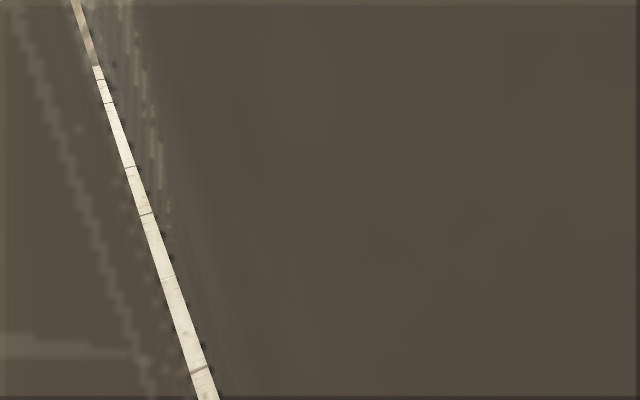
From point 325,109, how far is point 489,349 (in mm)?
58

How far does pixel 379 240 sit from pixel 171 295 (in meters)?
1.417

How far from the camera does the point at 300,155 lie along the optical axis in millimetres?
116

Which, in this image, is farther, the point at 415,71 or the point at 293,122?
the point at 293,122

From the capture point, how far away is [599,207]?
0.147ft

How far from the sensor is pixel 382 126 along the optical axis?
0.251 feet

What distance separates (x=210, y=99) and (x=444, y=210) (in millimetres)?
152

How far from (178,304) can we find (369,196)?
4.557ft

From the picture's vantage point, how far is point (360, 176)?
89mm

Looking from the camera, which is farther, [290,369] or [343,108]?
[290,369]

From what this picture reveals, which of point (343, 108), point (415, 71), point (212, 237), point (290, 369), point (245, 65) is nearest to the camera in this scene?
point (415, 71)

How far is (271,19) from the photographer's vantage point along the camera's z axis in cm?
10.6

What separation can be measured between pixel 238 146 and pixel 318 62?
0.291ft

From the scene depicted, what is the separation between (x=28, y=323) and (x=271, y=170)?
122 mm

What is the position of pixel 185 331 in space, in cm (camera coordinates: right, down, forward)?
(-41.0, 40.1, 127.4)

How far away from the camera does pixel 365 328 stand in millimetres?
110

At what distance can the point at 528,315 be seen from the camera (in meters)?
0.058

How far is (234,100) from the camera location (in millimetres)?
158

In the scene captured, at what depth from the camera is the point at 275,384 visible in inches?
10.27

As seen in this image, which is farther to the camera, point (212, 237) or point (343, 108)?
point (212, 237)

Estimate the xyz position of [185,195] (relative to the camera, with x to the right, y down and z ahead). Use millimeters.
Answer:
(-131, -4, 408)

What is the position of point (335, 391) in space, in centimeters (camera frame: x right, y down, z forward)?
(0.6, 6.9, 15.1)

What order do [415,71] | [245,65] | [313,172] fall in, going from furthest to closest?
[245,65], [313,172], [415,71]
